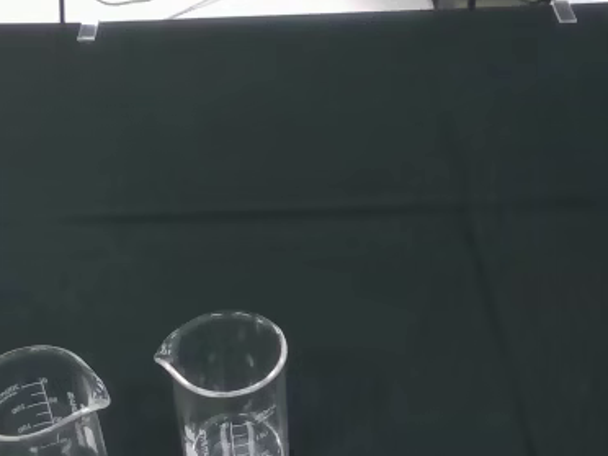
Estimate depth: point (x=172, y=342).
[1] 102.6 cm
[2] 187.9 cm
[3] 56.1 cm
3

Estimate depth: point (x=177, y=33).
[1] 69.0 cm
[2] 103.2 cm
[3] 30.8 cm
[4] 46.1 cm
2

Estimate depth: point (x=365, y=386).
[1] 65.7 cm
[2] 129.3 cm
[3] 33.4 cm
1

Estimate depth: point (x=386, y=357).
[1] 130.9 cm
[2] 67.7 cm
2

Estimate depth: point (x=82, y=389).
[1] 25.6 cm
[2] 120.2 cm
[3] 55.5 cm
3

